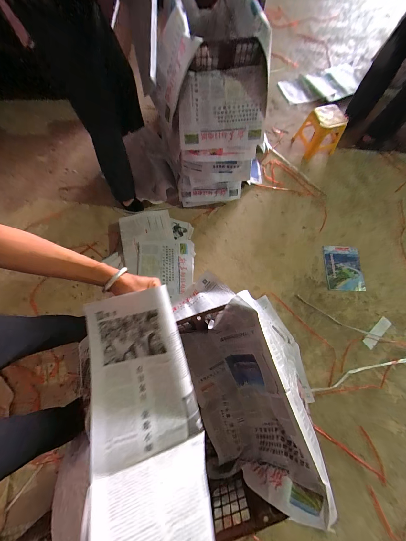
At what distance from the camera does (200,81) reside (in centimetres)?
78.6

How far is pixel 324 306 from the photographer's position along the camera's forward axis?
112.6 centimetres

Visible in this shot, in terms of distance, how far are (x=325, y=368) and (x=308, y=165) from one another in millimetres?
1267

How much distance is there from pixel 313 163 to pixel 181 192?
36.88 inches

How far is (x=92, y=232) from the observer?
124.5 cm

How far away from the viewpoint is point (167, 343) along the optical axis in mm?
375

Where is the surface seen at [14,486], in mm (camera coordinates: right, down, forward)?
(-721, 823, 814)

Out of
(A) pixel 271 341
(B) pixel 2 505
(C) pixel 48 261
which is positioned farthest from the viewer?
(B) pixel 2 505

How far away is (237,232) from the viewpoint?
48.93 inches

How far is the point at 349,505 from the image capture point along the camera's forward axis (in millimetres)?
850

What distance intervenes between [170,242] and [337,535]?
54.25 inches

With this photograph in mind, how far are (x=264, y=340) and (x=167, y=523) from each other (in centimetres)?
36.6

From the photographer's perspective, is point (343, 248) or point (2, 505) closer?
point (2, 505)

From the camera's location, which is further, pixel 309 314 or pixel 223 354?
pixel 309 314

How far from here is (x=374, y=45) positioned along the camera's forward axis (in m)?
1.718

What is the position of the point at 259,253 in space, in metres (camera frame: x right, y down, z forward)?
(0.325, -0.097, 1.221)

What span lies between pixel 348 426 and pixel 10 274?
177.9 centimetres

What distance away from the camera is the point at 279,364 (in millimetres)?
529

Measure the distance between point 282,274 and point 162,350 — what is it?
0.969 metres

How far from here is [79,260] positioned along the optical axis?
1.249 feet

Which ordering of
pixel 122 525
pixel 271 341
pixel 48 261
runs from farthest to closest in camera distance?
pixel 271 341 → pixel 48 261 → pixel 122 525

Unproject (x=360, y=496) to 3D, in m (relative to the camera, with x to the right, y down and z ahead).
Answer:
(0.632, 0.906, 0.856)

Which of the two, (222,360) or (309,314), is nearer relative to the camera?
(222,360)
